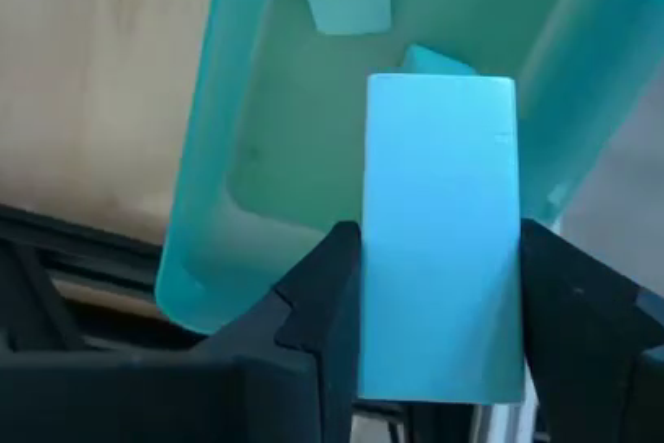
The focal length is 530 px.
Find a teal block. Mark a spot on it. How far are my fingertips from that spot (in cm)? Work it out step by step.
Where the fingertips would meet: pixel (430, 249), depth ≈ 11.0 cm
Teal block: pixel (443, 233), depth ≈ 9.4 cm
Ahead = object depth - fingertip depth = 9.4 - 11.0 = -1.6 cm
Right of the fingertips ≈ 0.1 cm
Down from the fingertips ≈ -0.6 cm
Distance = √(ahead² + right² + down²) = √((-1.6)² + 0.1² + (-0.6)²) = 1.7 cm
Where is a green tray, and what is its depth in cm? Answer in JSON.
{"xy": [256, 54], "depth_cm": 20.2}
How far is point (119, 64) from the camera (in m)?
0.200
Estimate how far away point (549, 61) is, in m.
0.210
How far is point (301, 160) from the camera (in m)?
0.227
